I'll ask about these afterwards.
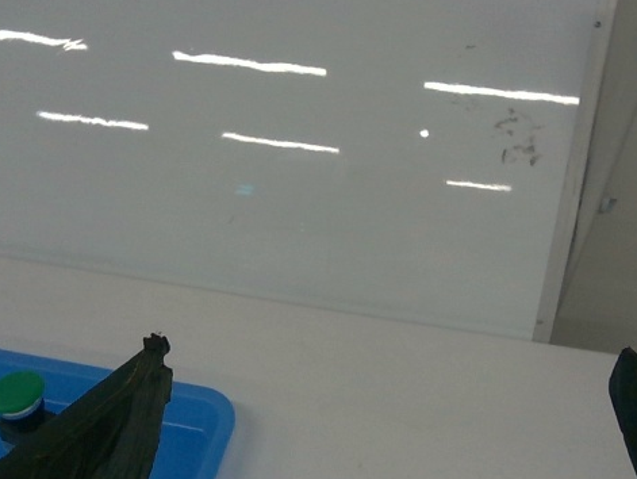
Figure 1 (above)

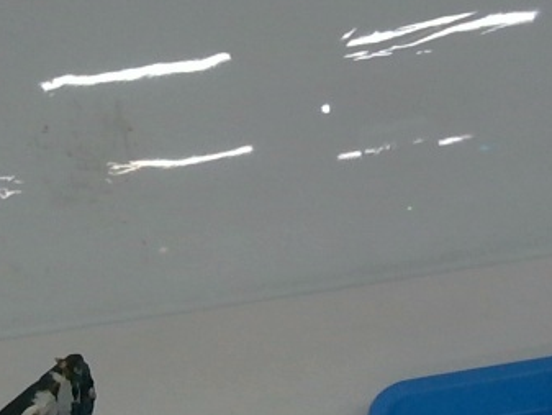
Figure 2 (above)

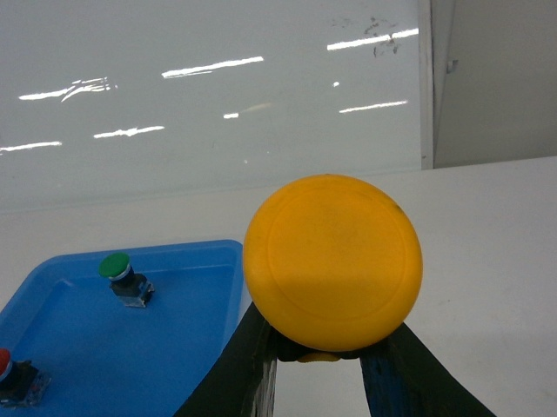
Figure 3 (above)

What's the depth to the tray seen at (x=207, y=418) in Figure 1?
18.0 inches.
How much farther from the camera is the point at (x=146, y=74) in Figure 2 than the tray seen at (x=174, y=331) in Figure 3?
7.7 inches.
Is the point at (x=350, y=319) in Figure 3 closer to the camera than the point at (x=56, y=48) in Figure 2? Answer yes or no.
Yes.
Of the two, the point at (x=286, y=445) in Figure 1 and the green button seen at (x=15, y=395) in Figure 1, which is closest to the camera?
The green button seen at (x=15, y=395) in Figure 1.
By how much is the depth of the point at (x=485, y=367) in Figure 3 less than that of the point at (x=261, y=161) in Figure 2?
11.4 inches.
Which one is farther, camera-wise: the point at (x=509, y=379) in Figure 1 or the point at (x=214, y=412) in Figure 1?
The point at (x=509, y=379) in Figure 1.
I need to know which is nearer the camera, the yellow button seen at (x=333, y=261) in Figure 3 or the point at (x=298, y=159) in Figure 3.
The yellow button seen at (x=333, y=261) in Figure 3.
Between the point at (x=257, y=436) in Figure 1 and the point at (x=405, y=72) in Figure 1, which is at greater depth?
The point at (x=405, y=72) in Figure 1.
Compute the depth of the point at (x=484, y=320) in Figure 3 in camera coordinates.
14.8 inches.
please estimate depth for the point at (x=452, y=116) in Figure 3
23.0 inches.
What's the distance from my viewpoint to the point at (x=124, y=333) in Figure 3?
16.9 inches.
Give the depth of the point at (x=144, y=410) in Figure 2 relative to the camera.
20.8 inches.
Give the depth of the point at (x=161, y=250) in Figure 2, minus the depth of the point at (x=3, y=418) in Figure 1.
9.2 inches.
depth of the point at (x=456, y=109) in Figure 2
24.5 inches.
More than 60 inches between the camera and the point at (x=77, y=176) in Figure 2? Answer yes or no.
No.
